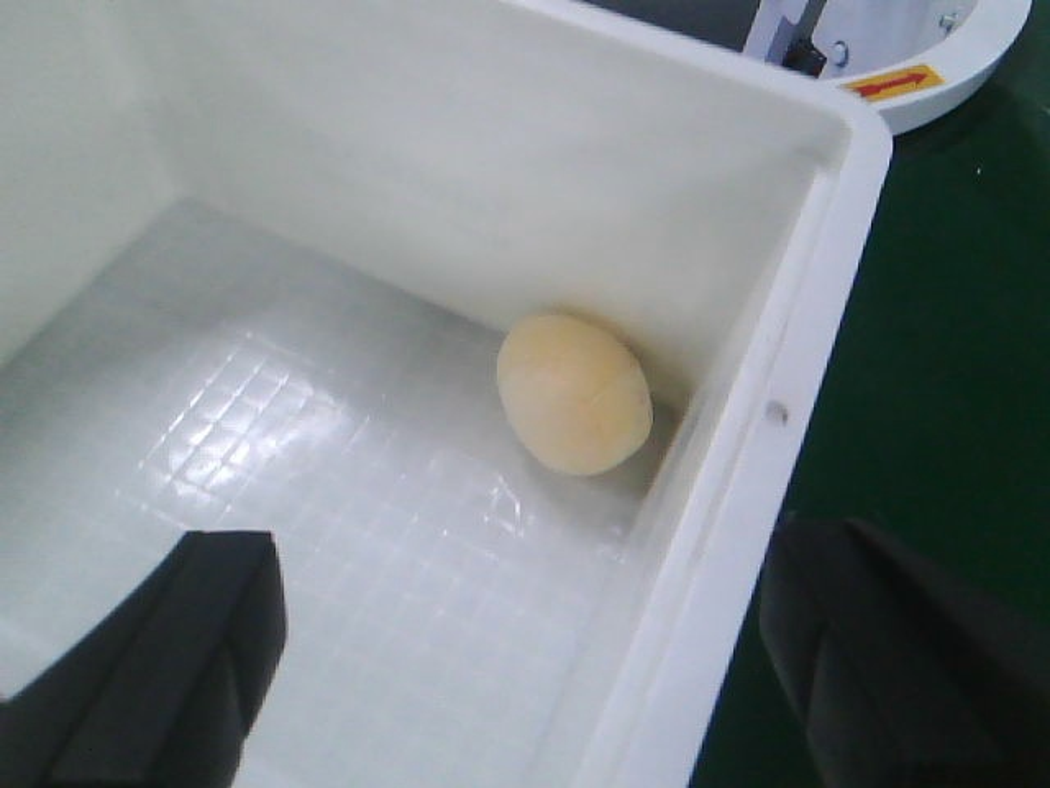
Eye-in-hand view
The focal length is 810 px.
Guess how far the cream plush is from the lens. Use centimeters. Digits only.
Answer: 35.9
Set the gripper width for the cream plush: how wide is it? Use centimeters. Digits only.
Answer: 7.1
